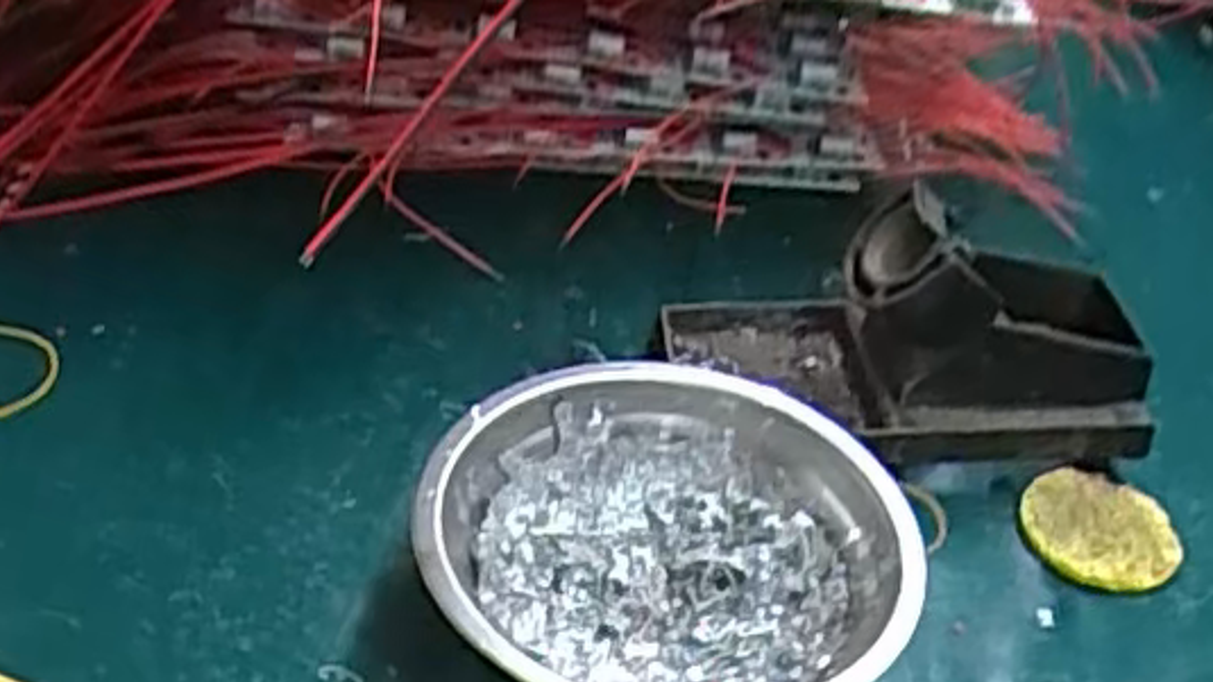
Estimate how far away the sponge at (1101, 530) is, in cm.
41.4
